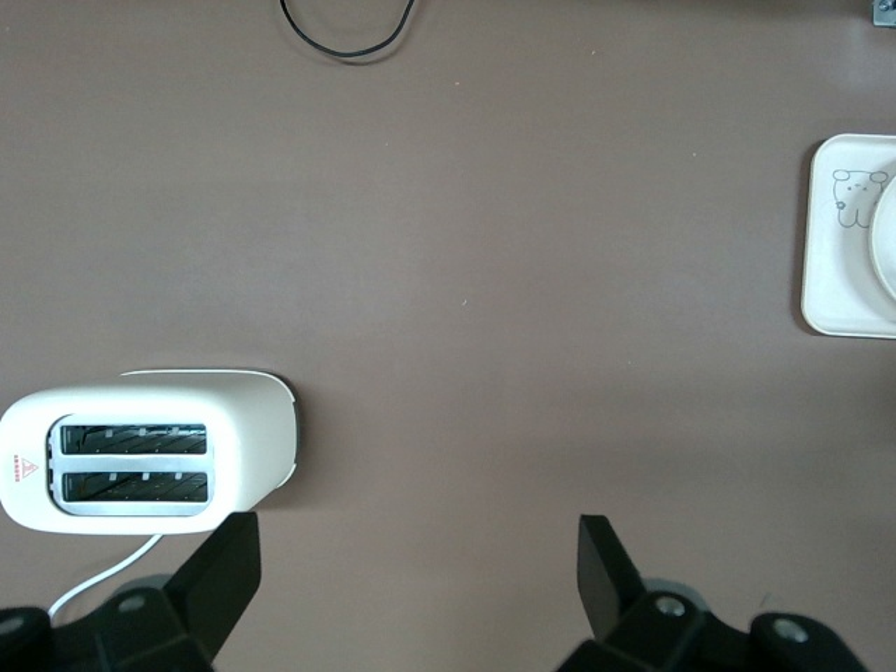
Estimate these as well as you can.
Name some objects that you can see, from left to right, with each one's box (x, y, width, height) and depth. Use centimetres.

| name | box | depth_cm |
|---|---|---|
| white toaster | [0, 370, 300, 165] | 48.4 |
| white rectangular tray | [802, 134, 94, 205] | 59.7 |

